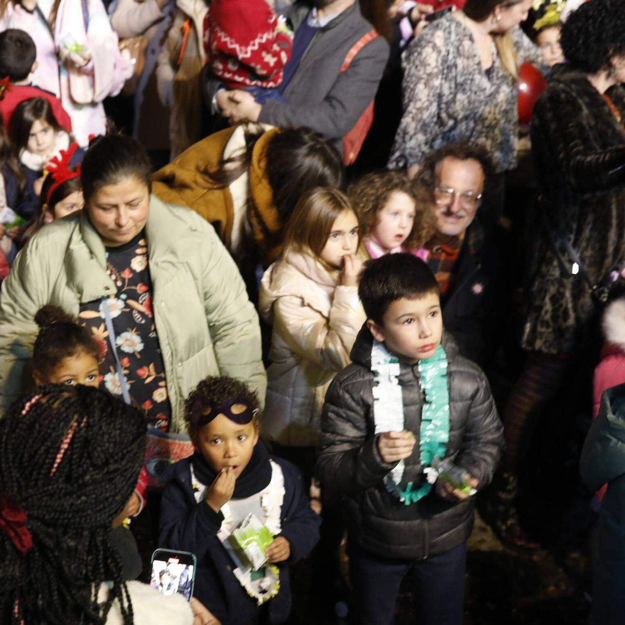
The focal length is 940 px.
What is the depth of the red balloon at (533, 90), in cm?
543.0
